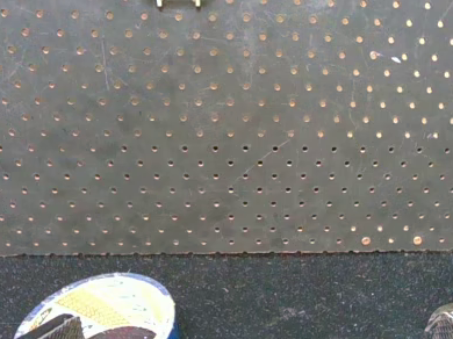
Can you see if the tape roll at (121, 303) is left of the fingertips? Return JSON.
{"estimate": true}

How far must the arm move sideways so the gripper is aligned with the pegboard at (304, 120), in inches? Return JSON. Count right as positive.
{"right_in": 1.3}

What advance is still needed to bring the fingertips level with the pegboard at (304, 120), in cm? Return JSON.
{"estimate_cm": 24.0}

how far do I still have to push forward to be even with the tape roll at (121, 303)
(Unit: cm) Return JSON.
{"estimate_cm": 13.1}

